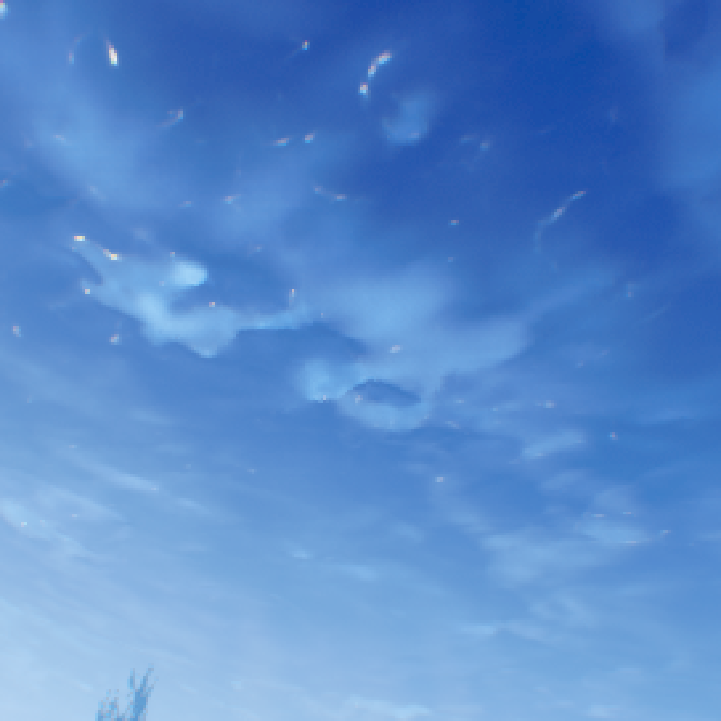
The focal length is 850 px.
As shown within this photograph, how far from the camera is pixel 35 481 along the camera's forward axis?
18996mm

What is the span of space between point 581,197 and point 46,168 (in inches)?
250

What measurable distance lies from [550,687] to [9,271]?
17.8 m

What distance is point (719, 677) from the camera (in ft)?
62.9

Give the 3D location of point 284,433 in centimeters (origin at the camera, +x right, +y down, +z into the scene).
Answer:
(-134, 133, 1464)

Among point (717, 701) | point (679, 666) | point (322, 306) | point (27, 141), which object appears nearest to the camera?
point (27, 141)

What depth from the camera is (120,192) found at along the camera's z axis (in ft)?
35.3

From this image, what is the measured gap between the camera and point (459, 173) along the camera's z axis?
941cm

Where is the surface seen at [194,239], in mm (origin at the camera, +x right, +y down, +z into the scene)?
(-2165, -1484, 11152)

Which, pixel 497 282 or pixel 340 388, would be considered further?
pixel 340 388

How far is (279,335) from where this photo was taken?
488 inches

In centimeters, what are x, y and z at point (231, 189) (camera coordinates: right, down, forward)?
(-155, -194, 1031)

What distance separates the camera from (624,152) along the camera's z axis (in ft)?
28.8

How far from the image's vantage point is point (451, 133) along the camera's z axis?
9.05 meters

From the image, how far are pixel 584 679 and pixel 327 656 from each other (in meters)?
7.80

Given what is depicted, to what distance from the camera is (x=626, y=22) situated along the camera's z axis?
25.6ft

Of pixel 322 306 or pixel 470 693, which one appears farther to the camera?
pixel 470 693

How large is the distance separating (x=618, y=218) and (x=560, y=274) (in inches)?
40.6

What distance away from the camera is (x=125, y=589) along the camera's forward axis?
24.3m

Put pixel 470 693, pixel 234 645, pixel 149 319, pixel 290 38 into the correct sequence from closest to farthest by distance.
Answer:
pixel 290 38, pixel 149 319, pixel 470 693, pixel 234 645

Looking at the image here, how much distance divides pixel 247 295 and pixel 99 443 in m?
6.59

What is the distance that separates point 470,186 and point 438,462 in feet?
19.5

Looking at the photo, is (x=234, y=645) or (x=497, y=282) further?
(x=234, y=645)
